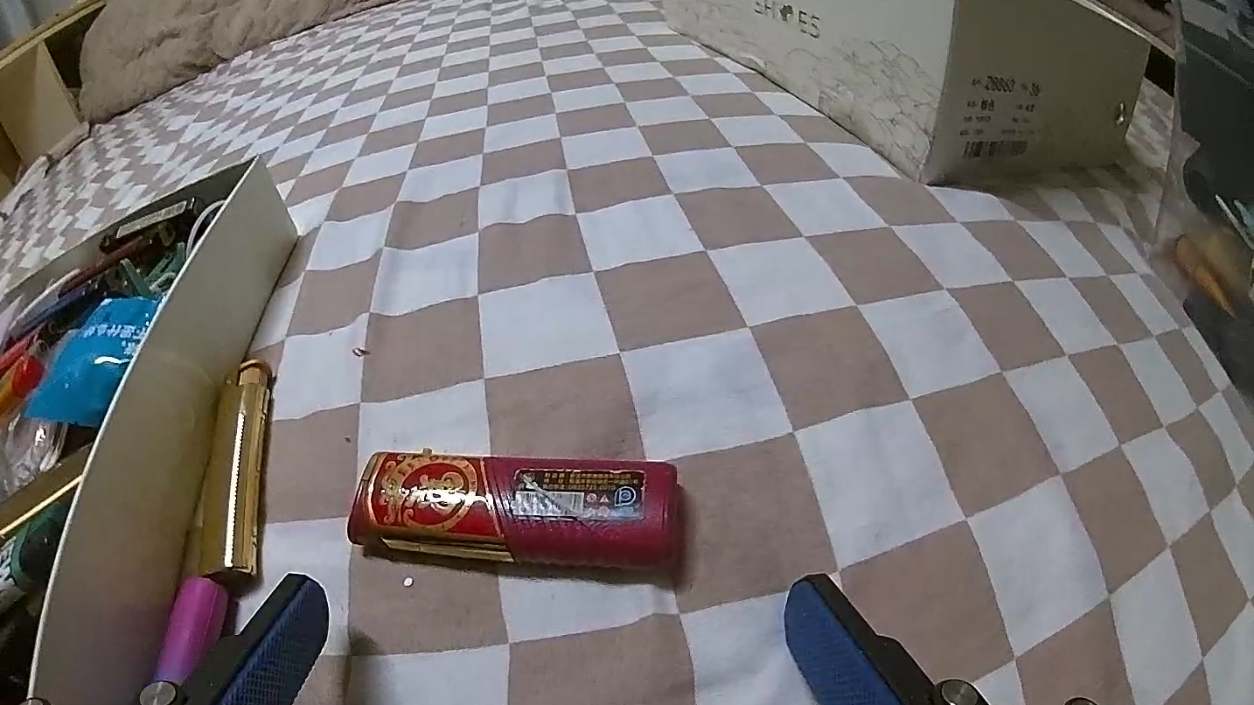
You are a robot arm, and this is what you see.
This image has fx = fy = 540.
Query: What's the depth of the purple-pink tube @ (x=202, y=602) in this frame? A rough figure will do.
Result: Maybe 5 in.
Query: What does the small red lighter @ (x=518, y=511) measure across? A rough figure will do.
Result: It's about 1 in across.
